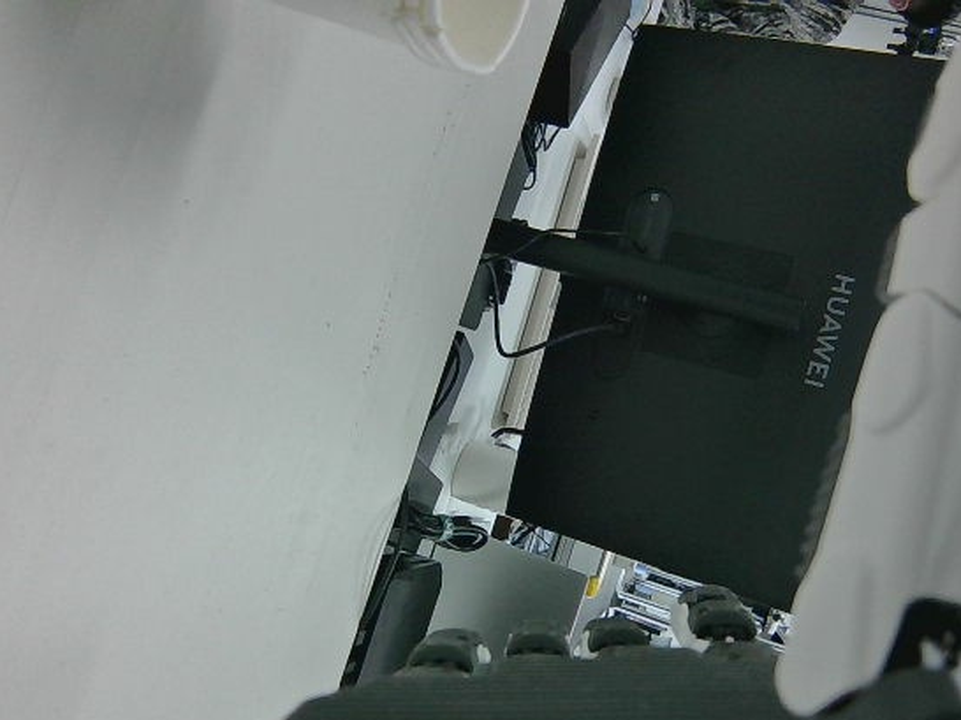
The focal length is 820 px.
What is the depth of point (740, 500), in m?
0.790
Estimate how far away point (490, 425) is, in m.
1.126
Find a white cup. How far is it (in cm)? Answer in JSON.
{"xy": [469, 36], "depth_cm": 25.3}
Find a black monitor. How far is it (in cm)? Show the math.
Pixel: (680, 432)
Edges: (643, 561), (795, 44)
Span in the image = √((795 − 643)² + (561 − 44)²) = 539 px
True span ≈ 52.7 cm
Depth = focal length × true span ÷ span in the image = 820 × 52.7 ÷ 539 = 80.2 cm
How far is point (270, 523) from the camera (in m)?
0.457
